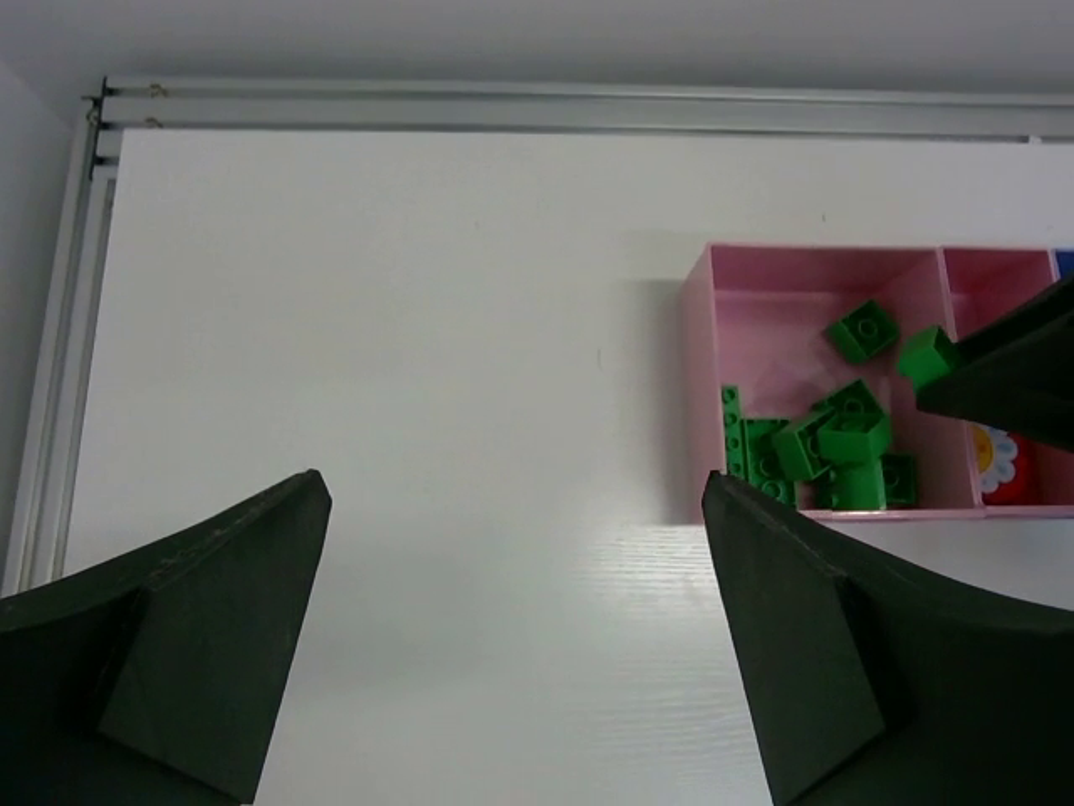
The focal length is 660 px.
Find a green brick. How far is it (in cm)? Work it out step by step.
Position in the image: (866, 331)
Edges: (839, 349), (889, 316)
Apparent span = sqrt((889 - 839)^2 + (349 - 316)^2) = 60 px
Real span: about 3.9 cm
Depth = focal length * real span / apparent span = 660 * 3.9 / 60 = 42.9 cm
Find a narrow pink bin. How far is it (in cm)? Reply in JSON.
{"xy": [759, 303], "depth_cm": 46.5}
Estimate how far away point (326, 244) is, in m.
0.46
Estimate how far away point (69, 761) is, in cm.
6.9
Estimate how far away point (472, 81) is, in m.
0.49
